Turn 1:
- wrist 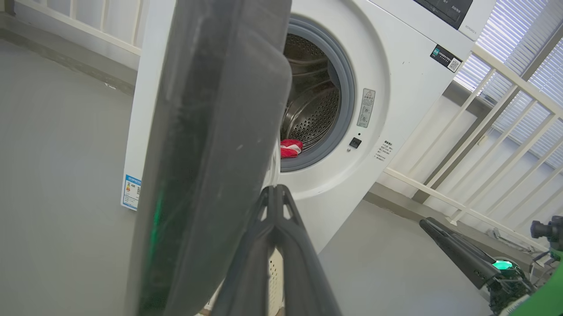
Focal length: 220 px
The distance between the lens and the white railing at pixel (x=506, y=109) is 1.21 metres.
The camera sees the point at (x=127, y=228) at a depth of 0.56 metres.
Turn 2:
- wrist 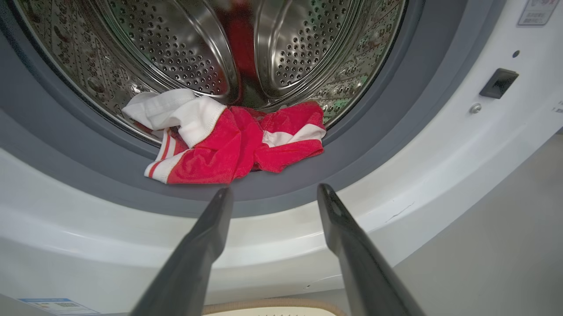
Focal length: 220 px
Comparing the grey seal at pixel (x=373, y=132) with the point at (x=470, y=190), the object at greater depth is the point at (x=470, y=190).
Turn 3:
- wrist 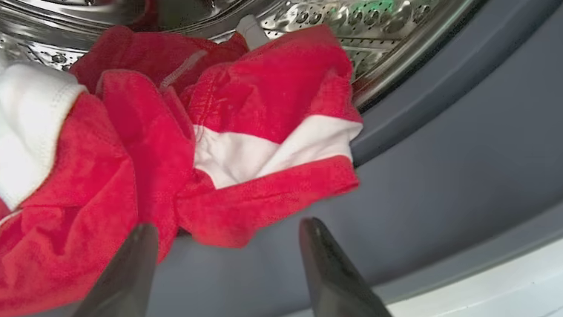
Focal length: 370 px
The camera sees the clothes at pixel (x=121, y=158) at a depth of 0.13 metres.
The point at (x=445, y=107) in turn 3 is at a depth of 0.13 metres.
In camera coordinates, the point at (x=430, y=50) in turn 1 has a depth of 0.40 metres.
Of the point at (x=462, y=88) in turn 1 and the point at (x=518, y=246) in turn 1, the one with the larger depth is the point at (x=518, y=246) in turn 1.
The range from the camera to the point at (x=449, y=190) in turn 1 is 1.46 metres.
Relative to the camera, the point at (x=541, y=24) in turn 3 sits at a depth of 0.11 metres.
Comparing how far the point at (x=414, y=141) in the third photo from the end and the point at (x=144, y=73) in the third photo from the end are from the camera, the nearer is the point at (x=144, y=73) in the third photo from the end.
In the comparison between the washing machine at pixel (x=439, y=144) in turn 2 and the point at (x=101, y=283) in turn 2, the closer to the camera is the washing machine at pixel (x=439, y=144) in turn 2.
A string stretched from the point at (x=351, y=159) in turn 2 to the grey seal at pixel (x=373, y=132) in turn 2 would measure 0.03 metres.
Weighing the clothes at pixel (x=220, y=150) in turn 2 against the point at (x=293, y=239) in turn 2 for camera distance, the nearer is the clothes at pixel (x=220, y=150) in turn 2.
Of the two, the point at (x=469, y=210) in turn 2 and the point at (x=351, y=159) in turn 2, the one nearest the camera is the point at (x=351, y=159) in turn 2.
